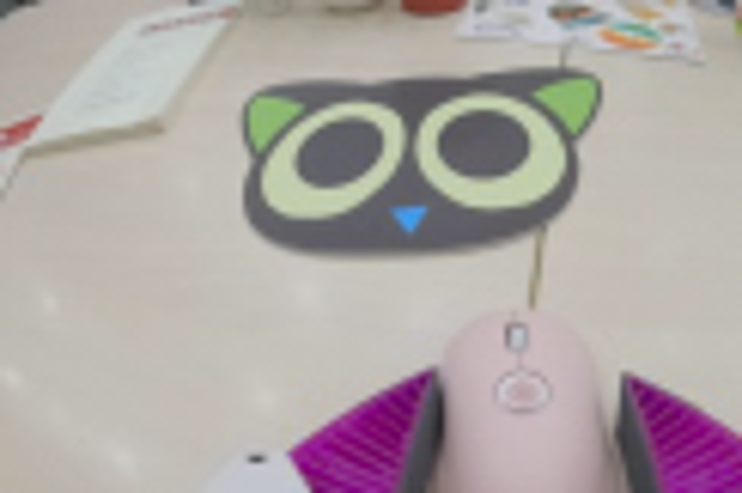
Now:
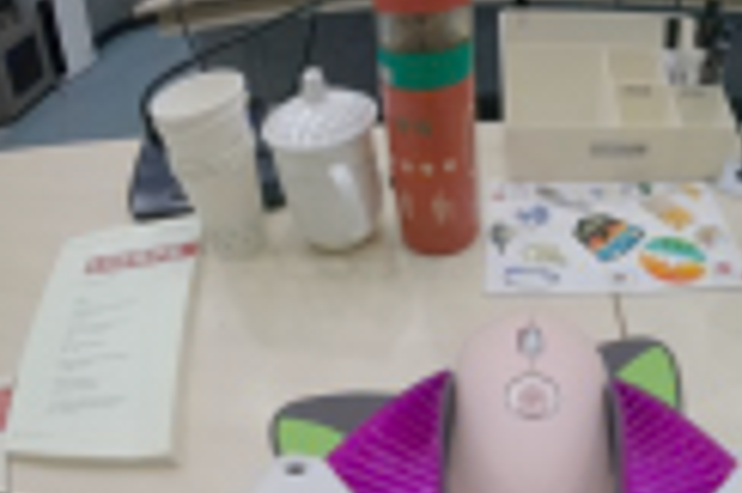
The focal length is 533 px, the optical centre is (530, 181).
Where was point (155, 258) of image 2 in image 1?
[197, 20]
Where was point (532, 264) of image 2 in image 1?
[502, 23]
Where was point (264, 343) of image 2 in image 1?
[266, 60]
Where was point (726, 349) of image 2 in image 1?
[657, 93]
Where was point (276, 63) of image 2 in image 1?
out of view
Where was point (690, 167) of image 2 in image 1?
out of view
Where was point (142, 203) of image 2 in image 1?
out of view
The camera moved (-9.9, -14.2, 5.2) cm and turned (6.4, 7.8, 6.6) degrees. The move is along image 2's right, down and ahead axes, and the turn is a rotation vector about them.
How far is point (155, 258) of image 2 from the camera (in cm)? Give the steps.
In image 1: (197, 20)
Lens distortion: too large to triangulate
Depth ≈ 36.9 cm
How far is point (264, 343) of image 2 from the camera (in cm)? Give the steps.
In image 1: (266, 60)
Lens distortion: too large to triangulate
Depth ≈ 32.5 cm
